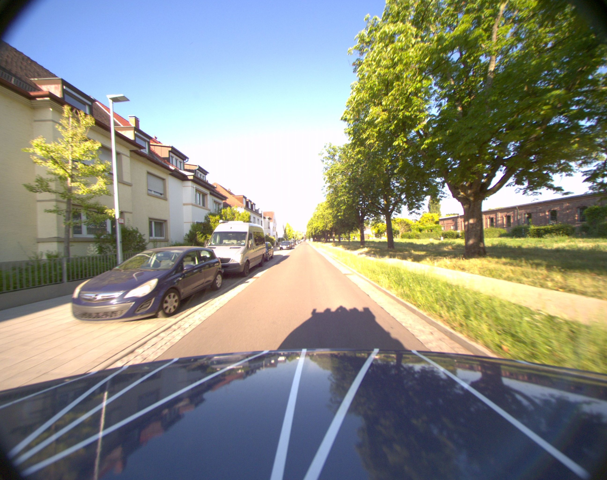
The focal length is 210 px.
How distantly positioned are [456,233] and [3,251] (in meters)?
56.3

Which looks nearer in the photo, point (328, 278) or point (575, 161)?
point (328, 278)

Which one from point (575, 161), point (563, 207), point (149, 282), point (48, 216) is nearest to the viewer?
point (149, 282)

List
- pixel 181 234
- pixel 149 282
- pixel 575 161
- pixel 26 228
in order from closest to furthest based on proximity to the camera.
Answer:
pixel 149 282
pixel 26 228
pixel 575 161
pixel 181 234

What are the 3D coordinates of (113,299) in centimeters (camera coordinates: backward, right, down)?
(-384, -345, 103)

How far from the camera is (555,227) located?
87.6 feet

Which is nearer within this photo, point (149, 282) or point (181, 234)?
point (149, 282)

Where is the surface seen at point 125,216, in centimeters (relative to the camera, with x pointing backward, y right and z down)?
(-1132, -950, -137)

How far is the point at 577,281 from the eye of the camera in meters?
5.19

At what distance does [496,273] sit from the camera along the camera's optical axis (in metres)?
6.88

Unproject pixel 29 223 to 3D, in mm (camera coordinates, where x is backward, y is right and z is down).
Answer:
(-7938, -10237, -720)

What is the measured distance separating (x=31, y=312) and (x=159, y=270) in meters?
2.95

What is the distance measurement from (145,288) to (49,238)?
25.0 ft

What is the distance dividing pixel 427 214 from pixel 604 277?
79.1 m

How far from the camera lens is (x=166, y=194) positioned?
15.8 metres

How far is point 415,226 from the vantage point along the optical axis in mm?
74923

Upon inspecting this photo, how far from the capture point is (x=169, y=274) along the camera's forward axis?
4.82m

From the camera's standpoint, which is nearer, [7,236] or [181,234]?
[7,236]

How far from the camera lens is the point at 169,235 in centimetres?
1604

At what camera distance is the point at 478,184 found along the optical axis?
9627 mm

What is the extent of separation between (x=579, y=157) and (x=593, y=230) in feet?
83.6

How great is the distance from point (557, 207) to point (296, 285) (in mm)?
56036

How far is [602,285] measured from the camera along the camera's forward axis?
4773mm
